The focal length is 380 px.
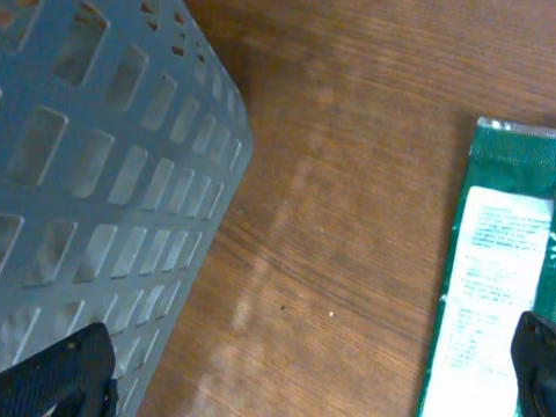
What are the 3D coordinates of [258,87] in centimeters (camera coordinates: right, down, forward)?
(-1.6, -10.2, 32.0)

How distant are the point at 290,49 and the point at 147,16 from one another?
187 millimetres

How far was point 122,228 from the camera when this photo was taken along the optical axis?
0.181 meters

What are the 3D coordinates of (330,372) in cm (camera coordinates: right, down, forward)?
(3.8, 11.7, 26.6)

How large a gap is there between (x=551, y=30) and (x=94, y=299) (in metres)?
0.333

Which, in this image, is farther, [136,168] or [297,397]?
[297,397]

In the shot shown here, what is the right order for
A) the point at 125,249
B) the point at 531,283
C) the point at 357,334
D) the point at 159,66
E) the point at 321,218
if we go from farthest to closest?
1. the point at 321,218
2. the point at 357,334
3. the point at 531,283
4. the point at 125,249
5. the point at 159,66

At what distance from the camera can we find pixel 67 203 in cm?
14.6

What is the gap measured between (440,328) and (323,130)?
0.166m

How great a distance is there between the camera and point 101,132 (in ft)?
0.486

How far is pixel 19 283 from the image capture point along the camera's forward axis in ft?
0.460

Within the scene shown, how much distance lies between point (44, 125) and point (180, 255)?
0.133 metres

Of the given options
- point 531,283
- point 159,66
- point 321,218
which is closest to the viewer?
point 159,66

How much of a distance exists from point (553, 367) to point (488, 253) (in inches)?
7.01

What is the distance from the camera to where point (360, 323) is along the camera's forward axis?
0.264 metres

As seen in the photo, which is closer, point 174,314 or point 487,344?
point 487,344

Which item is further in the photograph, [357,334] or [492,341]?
[357,334]

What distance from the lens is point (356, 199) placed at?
27.8 cm

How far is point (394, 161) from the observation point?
0.895 feet

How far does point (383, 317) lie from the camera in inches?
10.20

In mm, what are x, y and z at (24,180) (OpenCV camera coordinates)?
(-82, -9, 127)

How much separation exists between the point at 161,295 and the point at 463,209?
206 millimetres

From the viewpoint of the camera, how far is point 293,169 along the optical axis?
29.8cm
